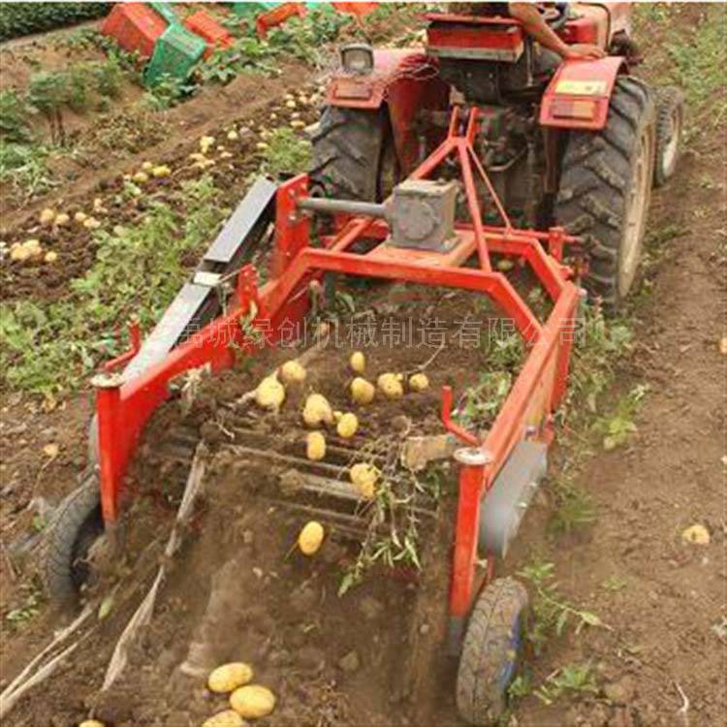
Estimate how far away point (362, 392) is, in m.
4.441
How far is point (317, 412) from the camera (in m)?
4.109
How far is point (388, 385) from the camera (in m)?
4.512
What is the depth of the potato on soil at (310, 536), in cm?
372.9
